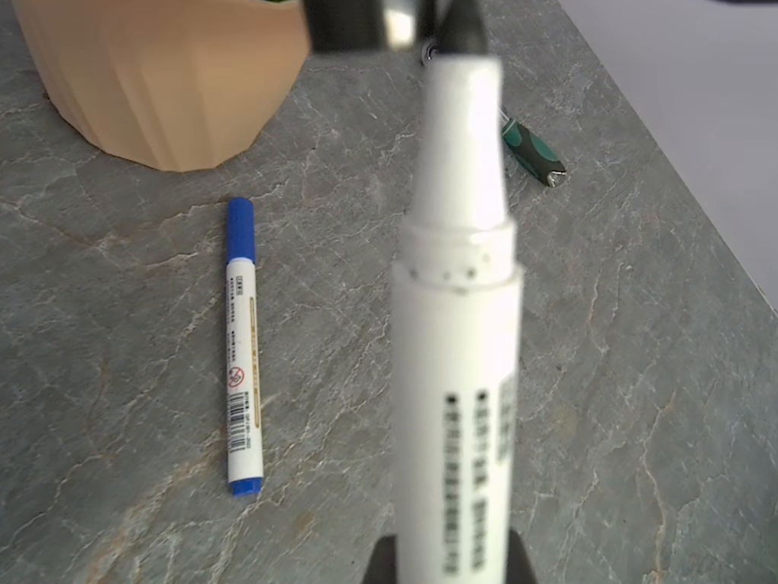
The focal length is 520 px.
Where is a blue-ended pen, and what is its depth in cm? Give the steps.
Position in the image: (240, 332)
Opposite edges: (238, 198), (246, 494)
Size in pixels = √((246 − 238)² + (494 − 198)²) = 296 px
Real size ≈ 13.7 cm
Depth = focal length × real size / size in pixels = 520 × 13.7 / 296 = 24.1 cm
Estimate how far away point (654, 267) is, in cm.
47.1
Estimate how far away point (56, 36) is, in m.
0.196
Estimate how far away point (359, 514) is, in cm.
24.8
